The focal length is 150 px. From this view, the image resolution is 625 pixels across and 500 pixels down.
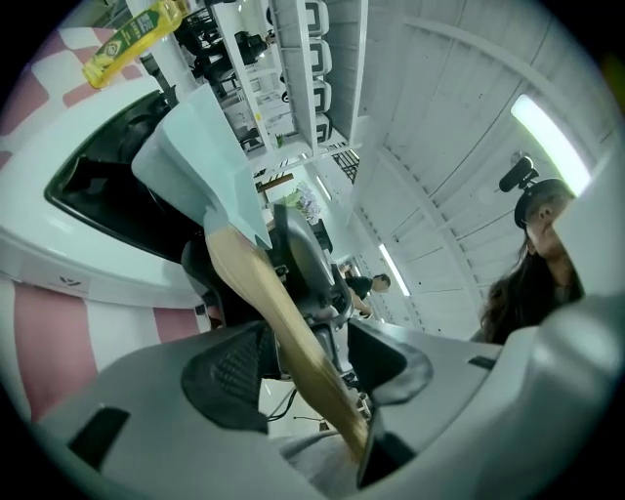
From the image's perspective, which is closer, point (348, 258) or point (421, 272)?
point (421, 272)

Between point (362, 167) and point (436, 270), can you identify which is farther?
point (362, 167)

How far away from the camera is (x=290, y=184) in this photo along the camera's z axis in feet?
14.52

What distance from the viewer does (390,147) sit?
1.99 meters

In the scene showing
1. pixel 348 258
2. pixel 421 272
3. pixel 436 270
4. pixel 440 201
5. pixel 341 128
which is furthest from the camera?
pixel 348 258

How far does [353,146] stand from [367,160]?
135.8 cm

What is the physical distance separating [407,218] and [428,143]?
132.0 cm

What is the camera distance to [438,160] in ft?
4.36

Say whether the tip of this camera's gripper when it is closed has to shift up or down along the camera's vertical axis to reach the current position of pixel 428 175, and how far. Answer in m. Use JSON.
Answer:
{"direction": "up", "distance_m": 1.088}

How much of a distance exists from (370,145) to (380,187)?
0.91m

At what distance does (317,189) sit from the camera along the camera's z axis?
4.67m

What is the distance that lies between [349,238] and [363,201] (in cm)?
130.7

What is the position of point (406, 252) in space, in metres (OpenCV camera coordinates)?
(1.976, 0.048, 2.792)

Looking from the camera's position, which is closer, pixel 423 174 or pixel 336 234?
pixel 423 174

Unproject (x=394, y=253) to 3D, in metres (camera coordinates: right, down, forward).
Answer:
(1.958, 0.078, 3.285)

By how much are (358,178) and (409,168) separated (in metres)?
1.27

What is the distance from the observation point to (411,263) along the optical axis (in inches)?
108.42

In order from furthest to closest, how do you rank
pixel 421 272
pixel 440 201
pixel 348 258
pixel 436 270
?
pixel 348 258, pixel 421 272, pixel 436 270, pixel 440 201

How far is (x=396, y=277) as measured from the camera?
2770 millimetres

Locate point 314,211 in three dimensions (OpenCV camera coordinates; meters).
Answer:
(0.008, -0.125, 0.467)

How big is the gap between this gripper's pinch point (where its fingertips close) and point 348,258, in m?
4.58

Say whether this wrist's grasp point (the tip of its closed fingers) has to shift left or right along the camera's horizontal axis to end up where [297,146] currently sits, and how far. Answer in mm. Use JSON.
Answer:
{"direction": "left", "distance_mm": 189}

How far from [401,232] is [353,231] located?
1947mm

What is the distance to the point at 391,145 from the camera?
1.93 metres

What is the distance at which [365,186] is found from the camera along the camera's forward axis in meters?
3.17

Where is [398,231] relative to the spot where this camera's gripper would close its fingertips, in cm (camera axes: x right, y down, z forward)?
(177.9, -43.2, 268.0)

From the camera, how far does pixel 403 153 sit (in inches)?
71.03
